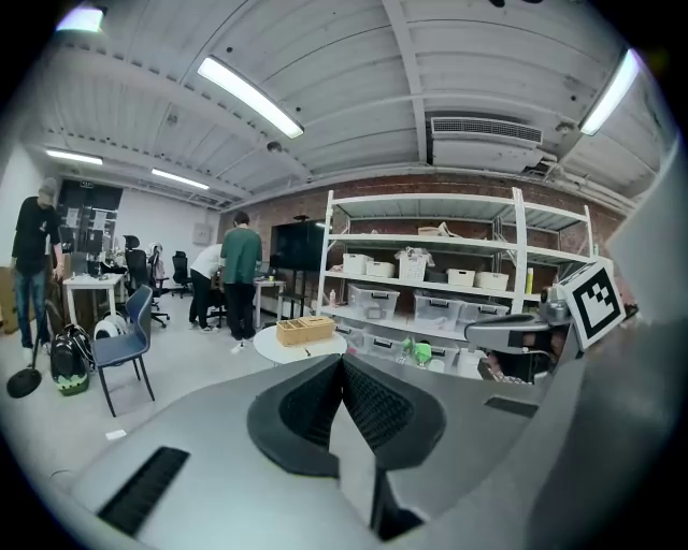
the distant box at pixel x=303, y=329 or the surface at x=459, y=372 in front: the distant box at pixel x=303, y=329
the surface at x=260, y=338 depth from viewpoint: 0.8 m
estimated depth of the surface at x=225, y=285: 1.8 m
line length the surface at x=260, y=338 to the surface at x=233, y=316: 1.5 m
dist the distant box at pixel x=303, y=329 to the surface at x=225, y=285: 1.6 m
z offset the surface at x=289, y=216 from the surface at x=233, y=316: 1.1 m
less depth (the surface at x=324, y=260 vs the surface at x=208, y=179): the surface at x=324, y=260
true distance the surface at x=459, y=372 to the surface at x=289, y=216: 3.5 m
